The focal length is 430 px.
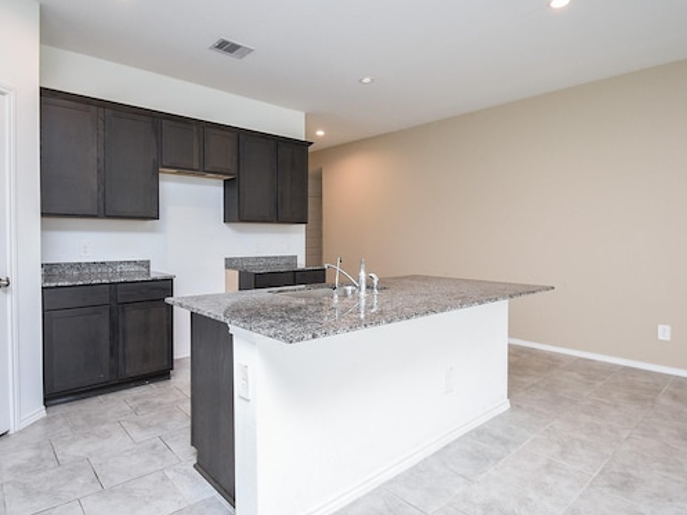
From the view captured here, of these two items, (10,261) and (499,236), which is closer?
(10,261)

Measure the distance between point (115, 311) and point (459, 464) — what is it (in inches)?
103

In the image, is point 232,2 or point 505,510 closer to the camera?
point 505,510

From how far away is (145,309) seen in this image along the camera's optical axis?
3.39m

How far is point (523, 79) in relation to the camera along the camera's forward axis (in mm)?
4000

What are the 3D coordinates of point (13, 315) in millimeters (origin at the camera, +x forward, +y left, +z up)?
(2597, 1990, -350)

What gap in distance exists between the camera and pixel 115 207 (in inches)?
136

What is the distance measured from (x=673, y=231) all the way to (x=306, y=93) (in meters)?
3.62

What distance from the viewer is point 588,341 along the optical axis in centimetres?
422

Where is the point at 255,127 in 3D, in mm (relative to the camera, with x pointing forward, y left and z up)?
(4720, 971, 1427)

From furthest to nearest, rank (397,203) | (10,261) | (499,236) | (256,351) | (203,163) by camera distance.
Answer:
1. (397,203)
2. (499,236)
3. (203,163)
4. (10,261)
5. (256,351)

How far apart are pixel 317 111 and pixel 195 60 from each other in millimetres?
1720

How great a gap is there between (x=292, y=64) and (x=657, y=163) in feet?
10.8

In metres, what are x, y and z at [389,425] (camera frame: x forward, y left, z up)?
(2.16, -0.23, -0.85)

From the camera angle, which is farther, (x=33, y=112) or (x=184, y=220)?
(x=184, y=220)

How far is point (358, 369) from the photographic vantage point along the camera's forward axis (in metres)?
2.01

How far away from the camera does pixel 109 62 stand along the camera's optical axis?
368 centimetres

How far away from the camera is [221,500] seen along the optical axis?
1934mm

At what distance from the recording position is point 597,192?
4.10 metres

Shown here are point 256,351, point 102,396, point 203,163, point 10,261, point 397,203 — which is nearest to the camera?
point 256,351

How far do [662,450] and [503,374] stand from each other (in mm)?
938

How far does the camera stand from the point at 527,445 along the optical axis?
246cm

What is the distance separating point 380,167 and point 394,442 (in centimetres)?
461
